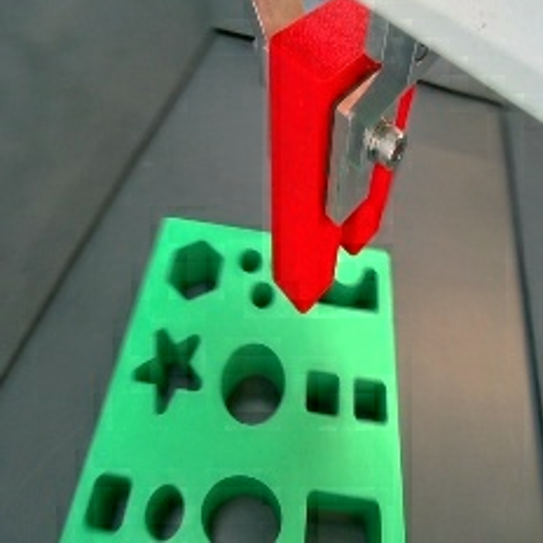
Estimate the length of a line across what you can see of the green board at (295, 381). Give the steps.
Actual size ≈ 23.1 cm
Edge pixels: (113, 381), (396, 381)
Size in the image = 396 - 113 = 283 px
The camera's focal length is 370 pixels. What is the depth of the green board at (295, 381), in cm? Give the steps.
Depth = focal length · actual size / size in the image = 370 · 23.1 / 283 = 30.2 cm
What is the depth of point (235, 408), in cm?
33.4
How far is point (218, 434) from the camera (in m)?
0.277
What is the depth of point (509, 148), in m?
0.535
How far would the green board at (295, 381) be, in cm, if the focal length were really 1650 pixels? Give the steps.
Depth = focal length · actual size / size in the image = 1650 · 23.1 / 283 = 134.7 cm
